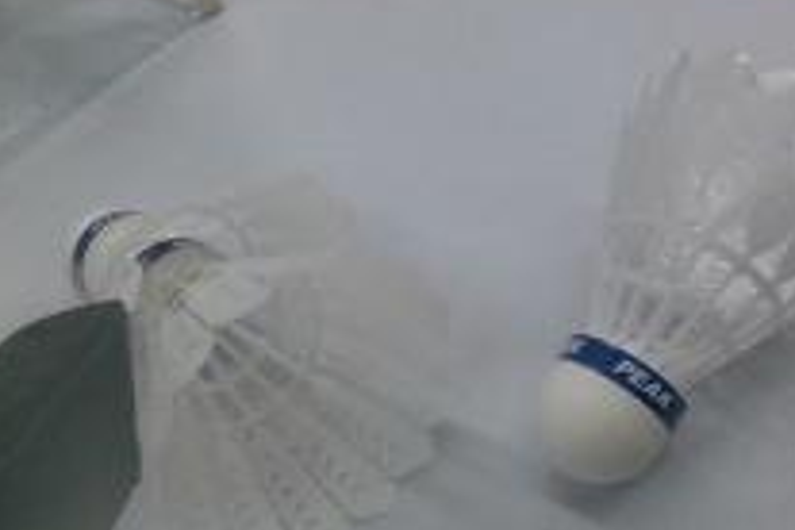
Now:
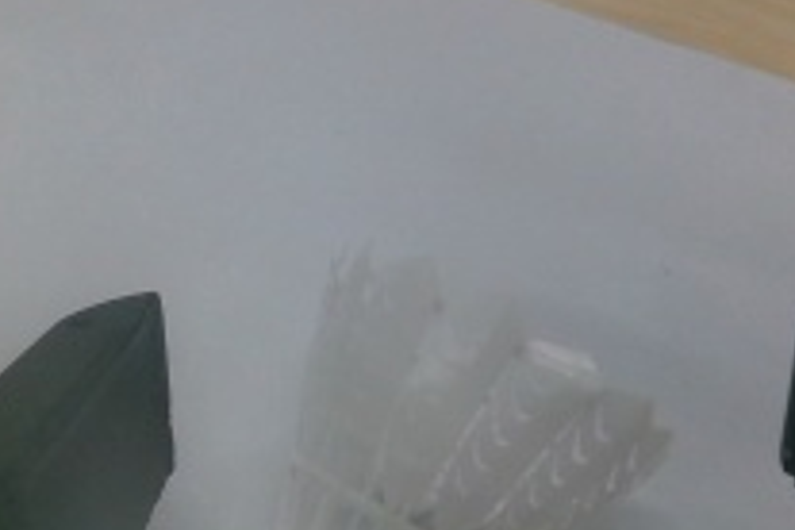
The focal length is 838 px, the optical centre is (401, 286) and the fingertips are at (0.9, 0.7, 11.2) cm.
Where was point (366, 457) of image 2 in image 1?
[687, 198]
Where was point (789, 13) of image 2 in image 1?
out of view
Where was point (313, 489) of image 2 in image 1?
[641, 230]
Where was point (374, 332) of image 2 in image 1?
[693, 107]
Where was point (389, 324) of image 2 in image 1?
[708, 97]
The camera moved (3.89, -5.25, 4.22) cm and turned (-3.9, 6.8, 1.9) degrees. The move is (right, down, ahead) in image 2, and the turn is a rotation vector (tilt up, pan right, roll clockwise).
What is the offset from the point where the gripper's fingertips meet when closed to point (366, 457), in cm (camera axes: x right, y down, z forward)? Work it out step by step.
In image 1: (687, 198)
Lens distortion: small
Without the rotation = (687, 198) rotated by (3.9, -6.8, -1.9) degrees = (578, 136)
Shift in y = 136 - 457 = -321 px
Pixels from centre = 136 - 286 = -150 px
Depth = (focal length * move down - pixels from centre * move ahead) / shift = (838 * (-5.25) - (-150) * 4.22) / (-321) = (-4399.5 - (-633)) / (-321) = -3766.5 / (-321) = 11.7 cm
Right of the camera = (x - centre x) * depth / focal length = (366 - 401) * 11.7 / 838 = -0.5 cm
Down from the camera = (y - centre y) * depth / focal length = (457 - 286) * 11.7 / 838 = 2.4 cm
Offset = (right, down, depth) - fingertips = (-0.5, 2.4, 11.7) - (0.9, 0.7, 11.2) = (-1.4, 1.7, 0.5) cm
Between the fingers? no
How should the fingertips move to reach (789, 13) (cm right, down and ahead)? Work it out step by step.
In image 1: out of view, so can't triangulate
Estimated depth: about 26.7 cm
Right of the camera: about 12.5 cm
Down from the camera: about -8.8 cm
Offset = (right, down, depth) - fingertips = (12.5, -8.8, 26.7) - (0.9, 0.7, 11.2) = (11.6, -9.5, 15.5) cm
Between the fingers? no
